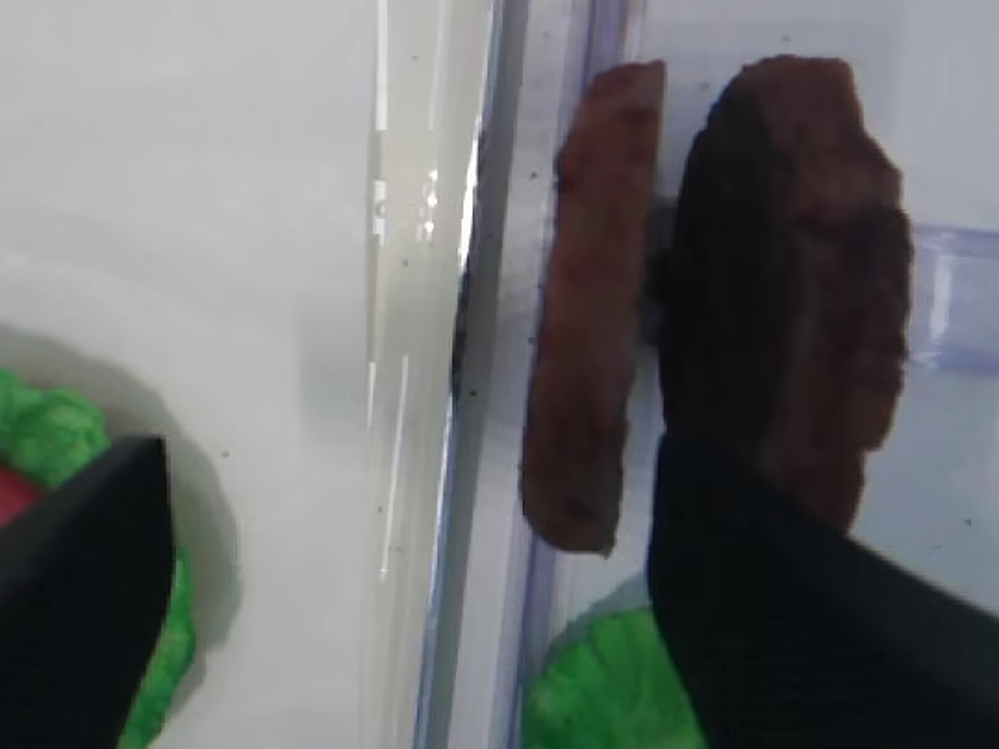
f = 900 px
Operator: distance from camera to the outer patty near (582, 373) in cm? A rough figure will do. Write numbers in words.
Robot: Thirteen centimetres.
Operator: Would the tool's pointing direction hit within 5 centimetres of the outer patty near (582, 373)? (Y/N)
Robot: Y.
